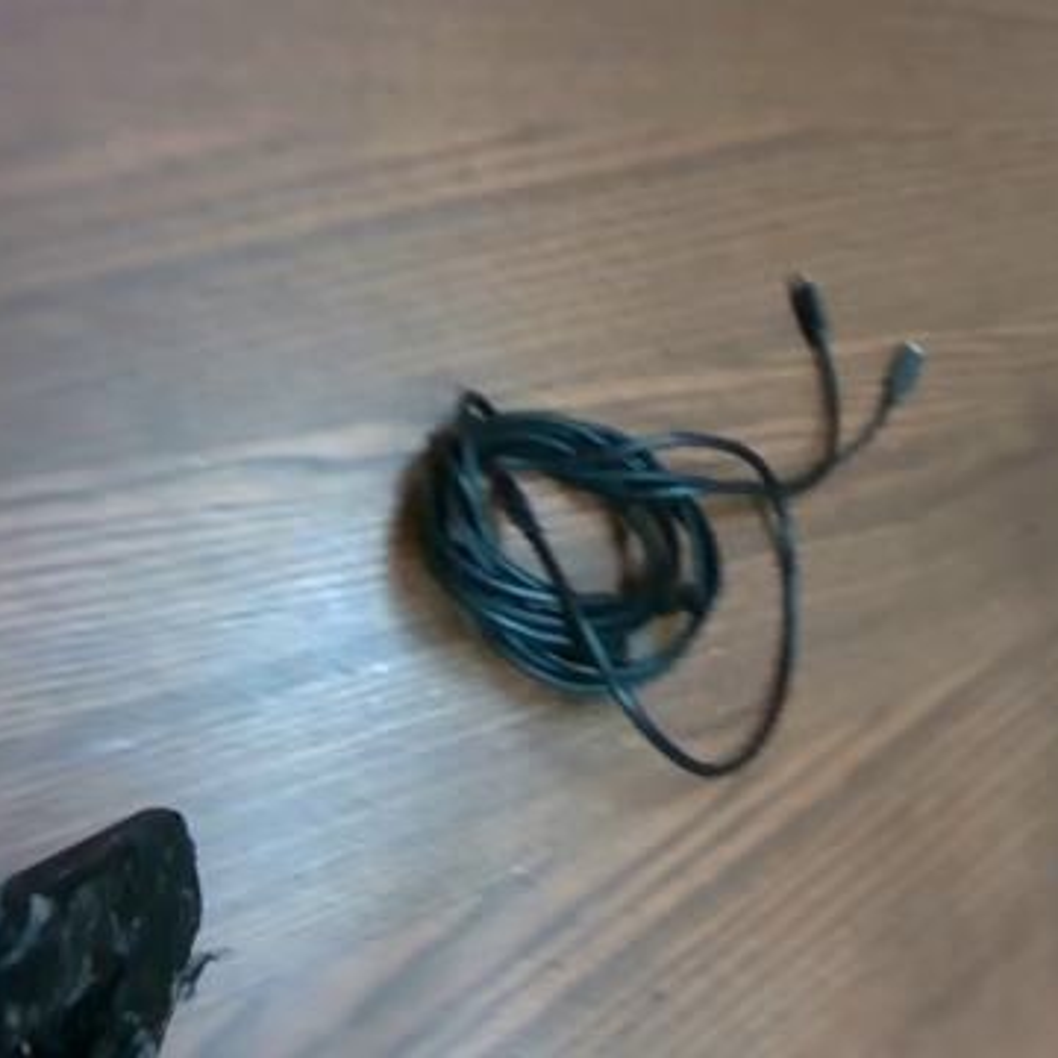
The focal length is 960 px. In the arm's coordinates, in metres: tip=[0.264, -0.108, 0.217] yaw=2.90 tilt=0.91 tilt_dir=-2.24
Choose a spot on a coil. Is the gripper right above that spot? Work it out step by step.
Coil: pixel (583, 545)
Spot straight below the gripper: (307, 866)
Offset right in the picture ≈ 0.085 m
Offset up in the picture ≈ 0.117 m
Picture right, in the arm's axes = (cos(yaw), sin(yaw)) = (cos(2.90), sin(2.90)) = (-0.971, 0.239)
Picture up, in the arm's axes = (-sin(yaw), cos(yaw)) = (-0.239, -0.971)
Move = offset right × picture right + offset up × picture up = 0.085 × (-0.971, 0.239) + 0.117 × (-0.239, -0.971) = (-0.110, -0.093) m
Goal = tip + move = (0.264, -0.108) + (-0.110, -0.093) = (0.154, -0.201) m
Distance to move = √((-0.110)² + (-0.093)²) = 0.144 m
Lined up (within 0.02 m)? 0.144 ≥ 0.02, so no
